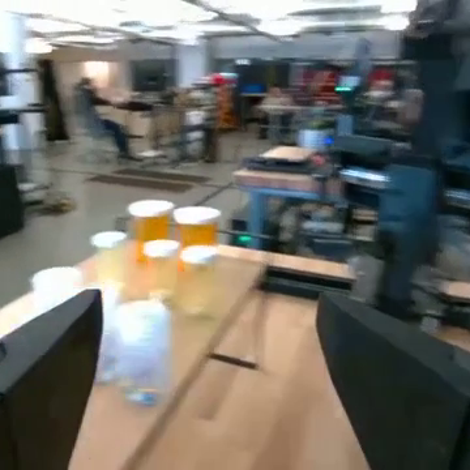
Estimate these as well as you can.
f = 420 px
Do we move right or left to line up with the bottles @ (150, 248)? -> I'm going with left.
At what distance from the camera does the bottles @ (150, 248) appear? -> Approximately 378 millimetres.
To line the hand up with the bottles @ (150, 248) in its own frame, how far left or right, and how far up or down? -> Shift 37 millimetres to the left and 82 millimetres down.
